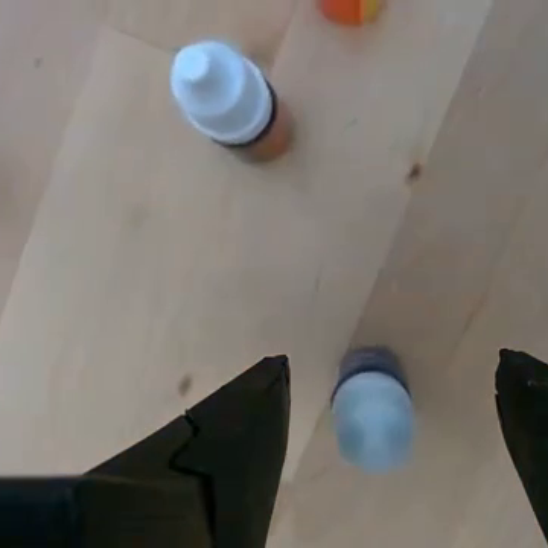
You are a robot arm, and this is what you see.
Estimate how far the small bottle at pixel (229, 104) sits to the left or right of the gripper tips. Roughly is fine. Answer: 3 centimetres left
